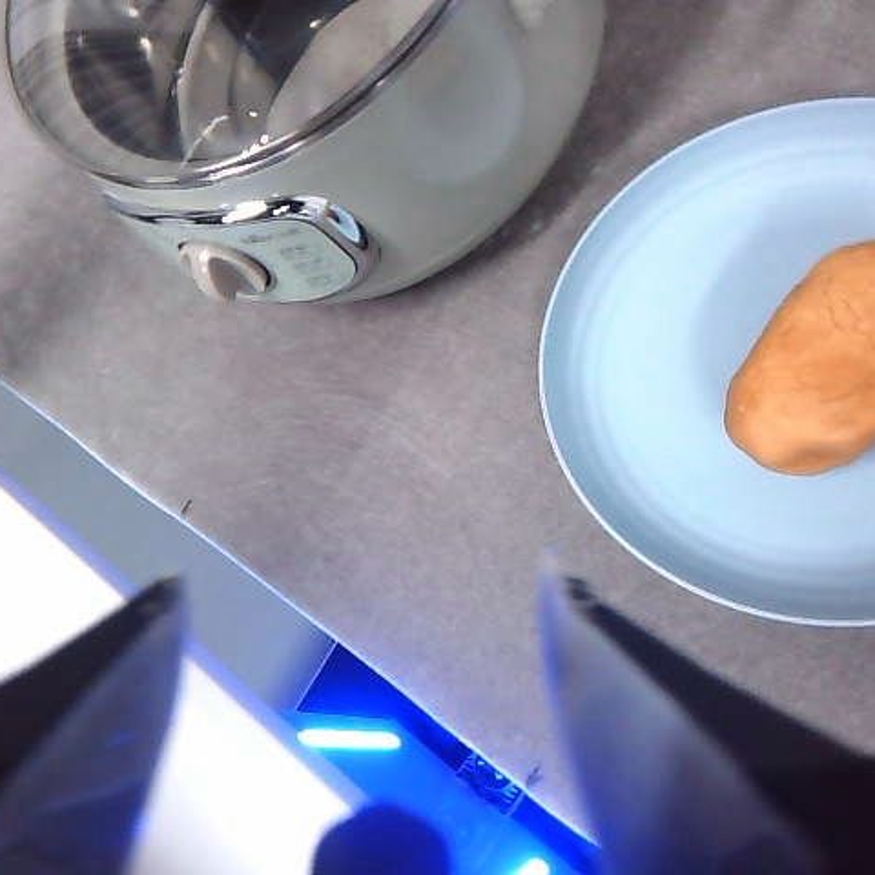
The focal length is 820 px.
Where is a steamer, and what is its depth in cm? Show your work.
Pixel: (463, 148)
Edge pixels: (59, 152), (558, 152)
Size in pixels = 558 - 59 = 499 px
True size ≈ 20.6 cm
Depth = focal length · true size / size in pixels = 820 · 20.6 / 499 = 33.9 cm
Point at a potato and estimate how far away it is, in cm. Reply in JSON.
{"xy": [837, 356], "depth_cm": 26.7}
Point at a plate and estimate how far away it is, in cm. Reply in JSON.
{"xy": [646, 420], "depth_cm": 34.0}
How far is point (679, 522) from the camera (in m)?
0.33
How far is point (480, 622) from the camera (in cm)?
35.5
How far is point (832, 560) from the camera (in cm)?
30.1
